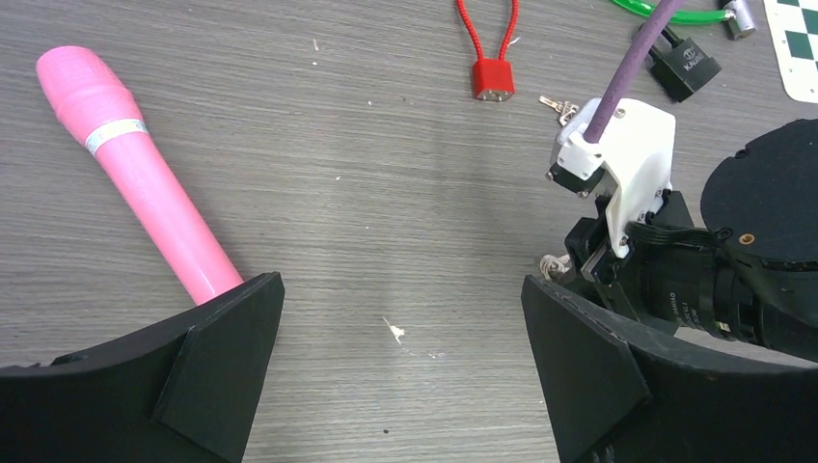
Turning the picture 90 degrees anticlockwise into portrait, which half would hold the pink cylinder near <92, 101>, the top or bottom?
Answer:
bottom
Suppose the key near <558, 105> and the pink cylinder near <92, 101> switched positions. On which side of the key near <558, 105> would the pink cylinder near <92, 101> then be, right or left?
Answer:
right
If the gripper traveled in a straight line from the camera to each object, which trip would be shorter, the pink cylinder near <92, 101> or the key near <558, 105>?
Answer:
the pink cylinder
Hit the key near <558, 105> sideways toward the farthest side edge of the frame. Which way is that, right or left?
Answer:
left
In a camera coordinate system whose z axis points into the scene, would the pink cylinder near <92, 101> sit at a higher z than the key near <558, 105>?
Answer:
no
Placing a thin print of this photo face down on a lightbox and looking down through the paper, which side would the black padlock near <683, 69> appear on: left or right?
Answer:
left
